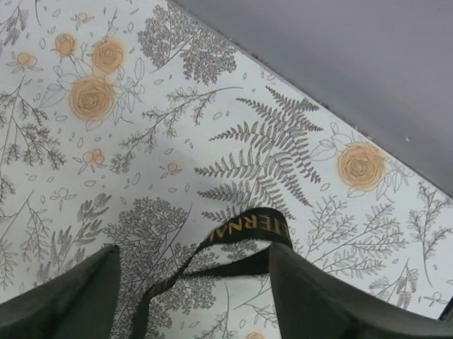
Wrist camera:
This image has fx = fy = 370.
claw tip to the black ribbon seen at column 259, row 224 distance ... 16.3 cm.
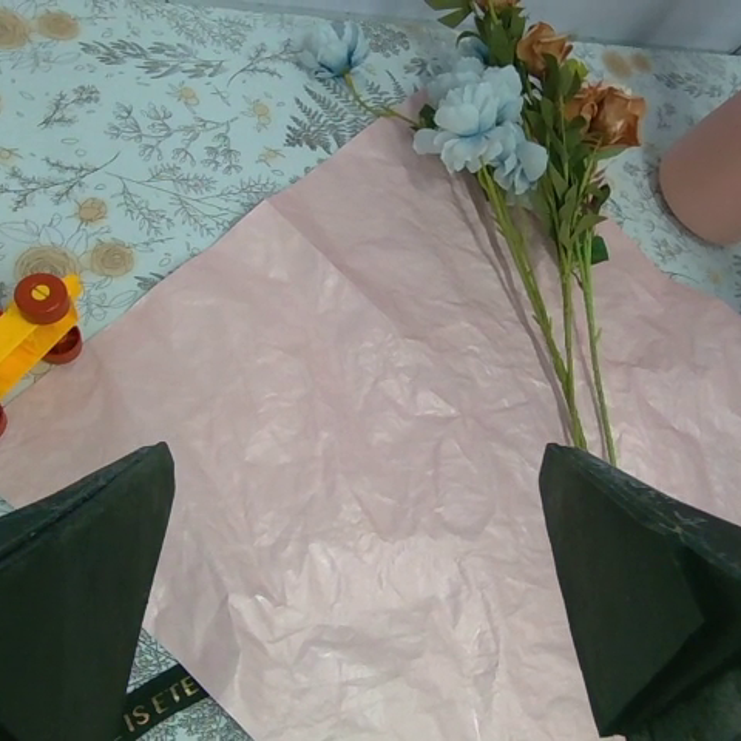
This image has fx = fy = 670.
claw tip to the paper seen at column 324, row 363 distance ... 32.1 cm.
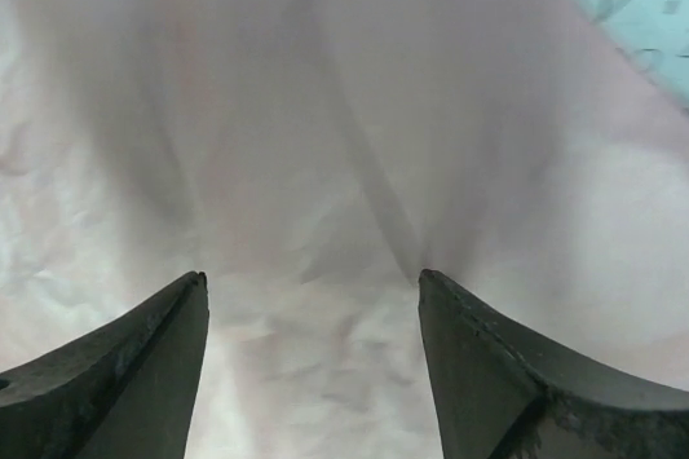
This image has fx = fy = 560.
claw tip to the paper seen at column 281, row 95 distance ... 5.0 cm.
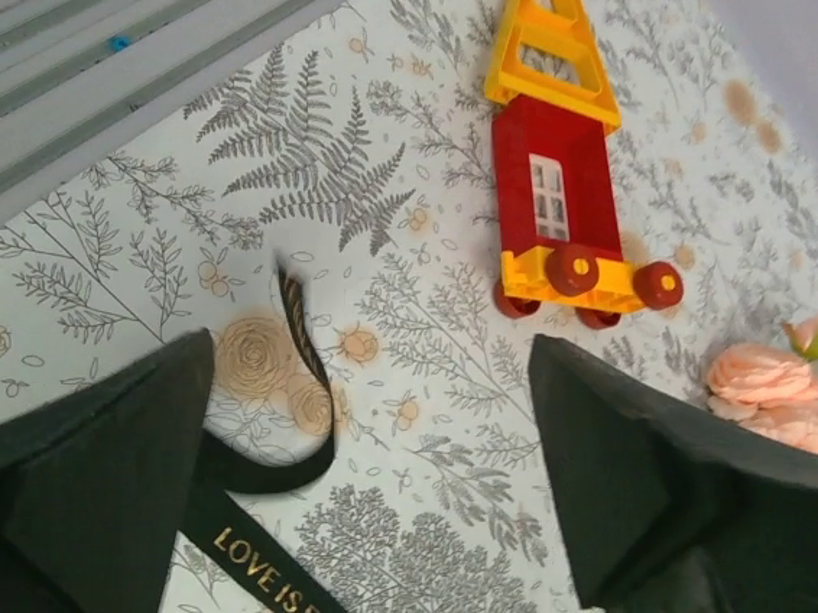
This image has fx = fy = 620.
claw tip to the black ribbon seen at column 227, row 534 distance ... 18.3 cm.
